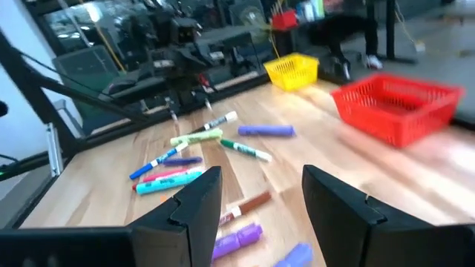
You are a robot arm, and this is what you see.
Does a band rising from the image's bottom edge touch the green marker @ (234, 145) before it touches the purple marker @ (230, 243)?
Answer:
No
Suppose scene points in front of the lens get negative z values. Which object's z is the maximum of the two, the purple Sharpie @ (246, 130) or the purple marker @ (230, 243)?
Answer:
The purple marker
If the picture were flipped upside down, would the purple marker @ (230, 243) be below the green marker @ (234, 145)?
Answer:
No
